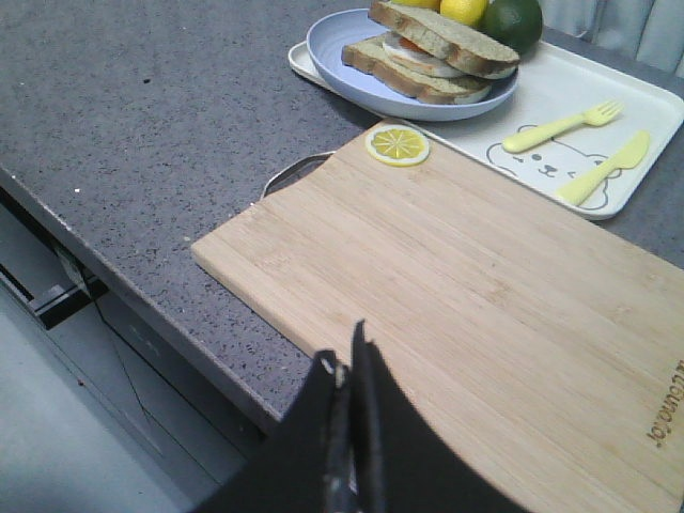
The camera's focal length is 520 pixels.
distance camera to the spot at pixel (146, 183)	44 cm
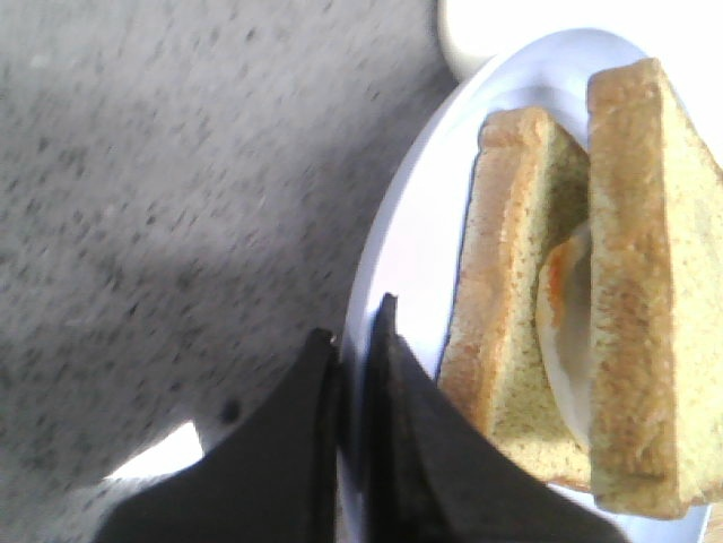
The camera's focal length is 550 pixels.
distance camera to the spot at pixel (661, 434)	14 cm
